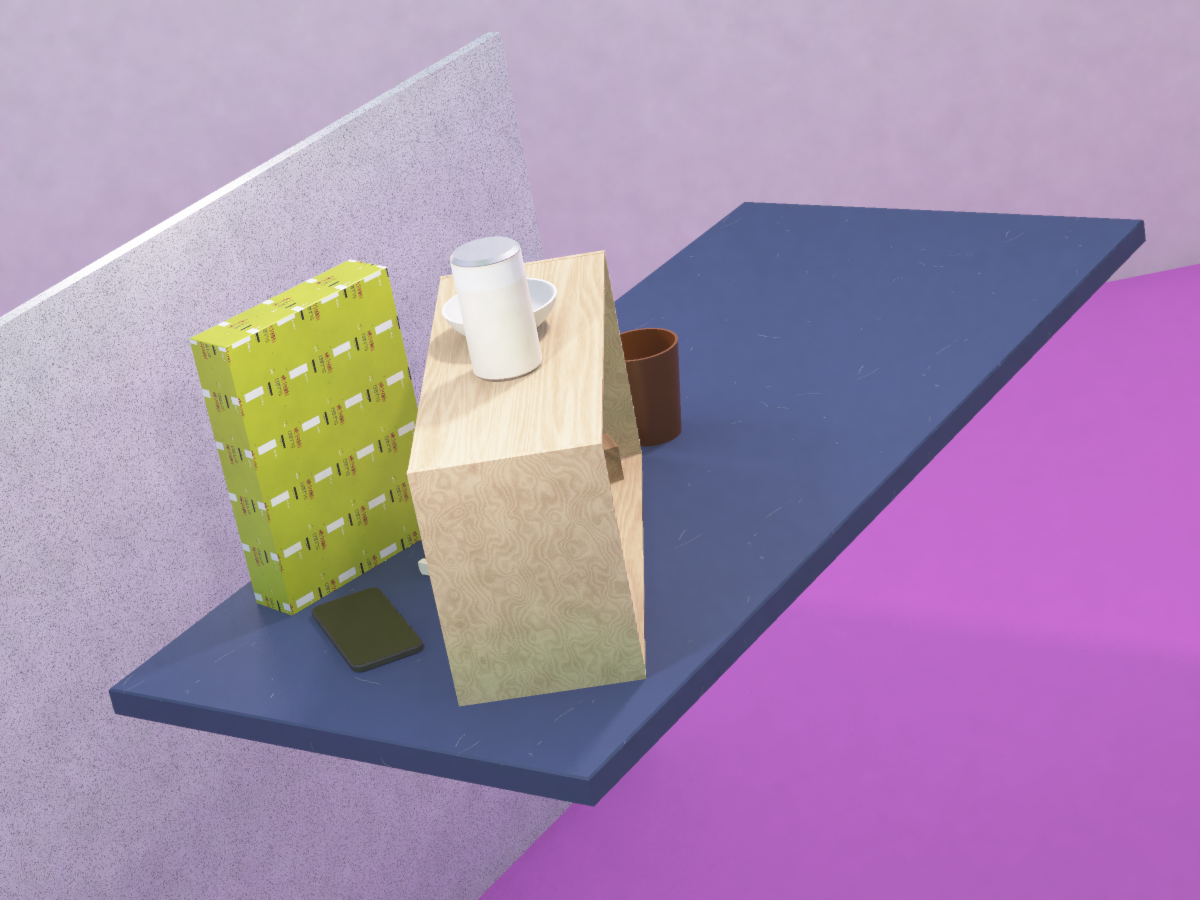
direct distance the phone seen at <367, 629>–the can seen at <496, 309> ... 1.2 feet
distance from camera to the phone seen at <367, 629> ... 8.4 feet
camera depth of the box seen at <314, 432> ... 8.6 feet
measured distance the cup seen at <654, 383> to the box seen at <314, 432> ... 1.3 feet
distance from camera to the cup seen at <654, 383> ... 9.3 feet
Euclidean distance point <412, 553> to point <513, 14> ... 8.1 feet
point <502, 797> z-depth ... 12.4 feet
